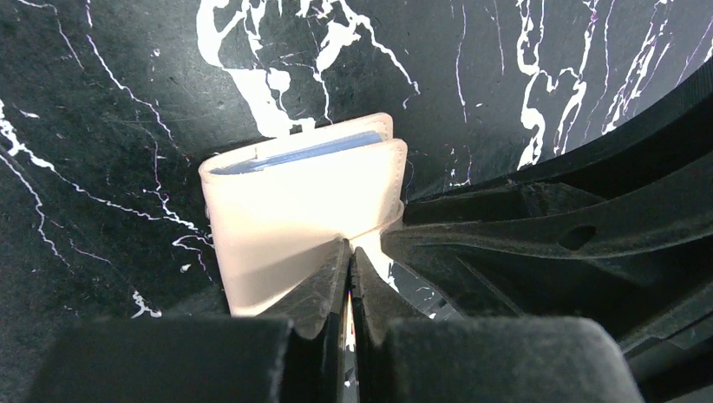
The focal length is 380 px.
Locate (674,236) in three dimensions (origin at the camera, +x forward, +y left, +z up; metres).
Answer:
(0.074, -0.063, -0.007)

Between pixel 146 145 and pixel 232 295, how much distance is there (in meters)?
0.061

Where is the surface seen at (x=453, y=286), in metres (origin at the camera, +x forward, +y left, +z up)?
(0.143, -0.037, -0.032)

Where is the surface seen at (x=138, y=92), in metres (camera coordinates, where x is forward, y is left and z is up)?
(0.100, 0.059, 0.029)

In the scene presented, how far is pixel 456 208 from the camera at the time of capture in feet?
0.480

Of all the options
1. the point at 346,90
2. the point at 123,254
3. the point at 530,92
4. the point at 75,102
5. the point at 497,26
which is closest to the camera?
the point at 75,102

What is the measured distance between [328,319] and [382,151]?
7.7 centimetres

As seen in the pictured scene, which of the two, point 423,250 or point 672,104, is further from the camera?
point 423,250

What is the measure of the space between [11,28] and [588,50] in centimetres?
25.8

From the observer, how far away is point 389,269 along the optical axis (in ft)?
0.674

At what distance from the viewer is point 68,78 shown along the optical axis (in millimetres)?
90

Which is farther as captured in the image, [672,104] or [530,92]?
[530,92]

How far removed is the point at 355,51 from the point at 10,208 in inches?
4.36

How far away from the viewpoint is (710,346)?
90 mm

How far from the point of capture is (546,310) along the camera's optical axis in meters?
0.120

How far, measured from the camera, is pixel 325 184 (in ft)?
0.432

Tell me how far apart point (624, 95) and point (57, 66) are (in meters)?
0.335

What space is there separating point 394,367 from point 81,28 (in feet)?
0.338

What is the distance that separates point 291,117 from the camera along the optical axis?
13.0 cm

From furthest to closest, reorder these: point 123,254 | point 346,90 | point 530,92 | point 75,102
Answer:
point 530,92 > point 346,90 > point 123,254 > point 75,102

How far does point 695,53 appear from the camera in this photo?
1.052 ft

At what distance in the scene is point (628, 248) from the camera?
8.2cm

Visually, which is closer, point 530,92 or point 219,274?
point 219,274
